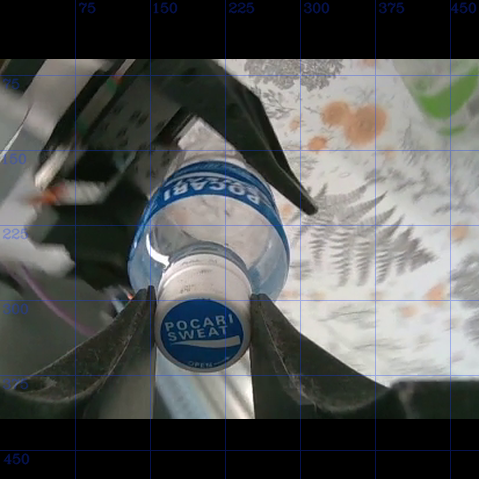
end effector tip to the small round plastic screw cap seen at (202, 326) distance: 41 millimetres
